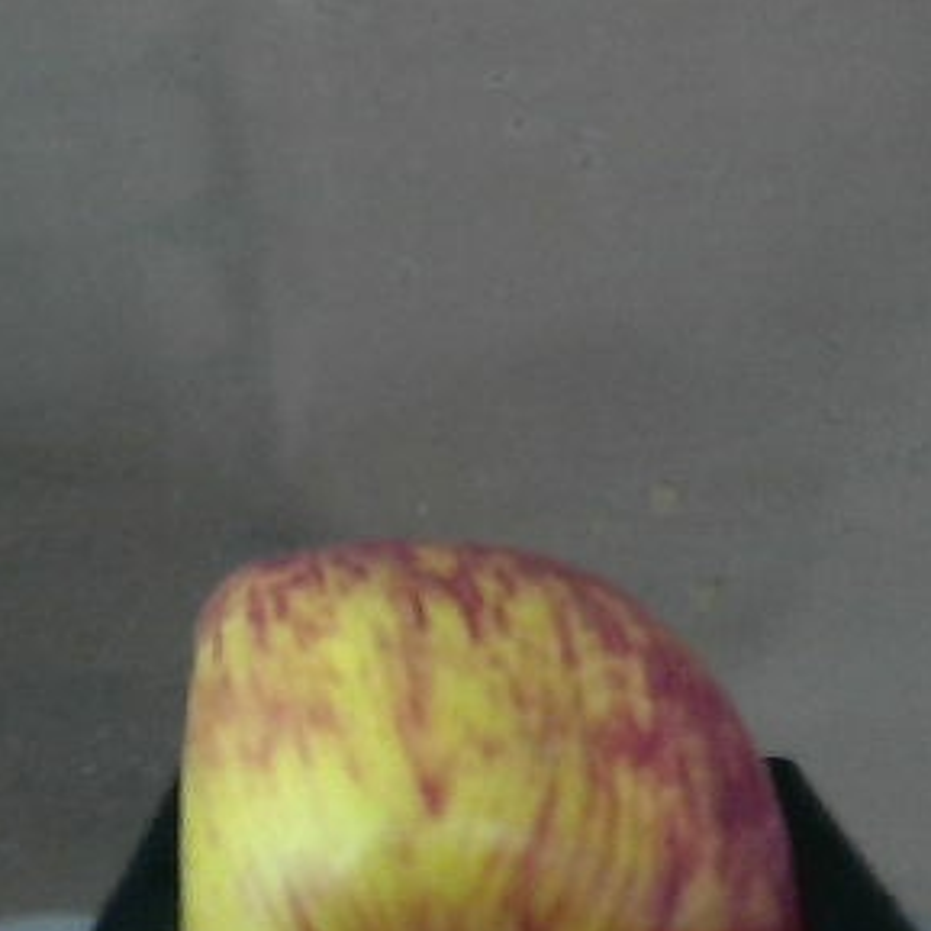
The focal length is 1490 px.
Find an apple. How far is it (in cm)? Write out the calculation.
Pixel: (491, 868)
Edge pixels: (182, 834), (784, 834)
Apparent size = 784 - 182 = 602 px
Real size ~ 5.0 cm
Depth = focal length * real size / apparent size = 1490 * 5.0 / 602 = 12.4 cm
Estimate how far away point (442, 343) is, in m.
0.172
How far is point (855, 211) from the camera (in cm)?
17.0
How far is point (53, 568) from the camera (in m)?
0.176
